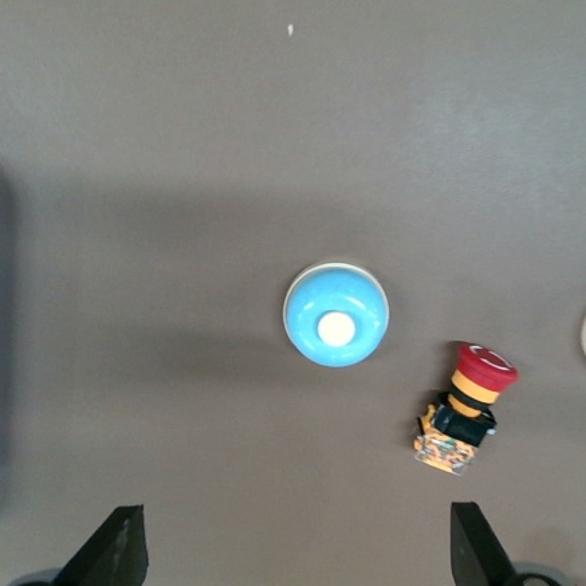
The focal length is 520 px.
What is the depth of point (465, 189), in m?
0.305
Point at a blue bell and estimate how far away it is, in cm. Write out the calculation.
Location: (335, 315)
Endpoints: (283, 315), (388, 315)
Span in pixels = 388 − 283 = 105 px
Physical span ≈ 6.0 cm
Depth = focal length × physical span ÷ span in pixels = 520 × 6.0 ÷ 105 = 29.7 cm
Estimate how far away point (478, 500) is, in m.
0.362
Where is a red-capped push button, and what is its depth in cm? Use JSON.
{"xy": [463, 409], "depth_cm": 31.7}
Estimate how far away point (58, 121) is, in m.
0.296
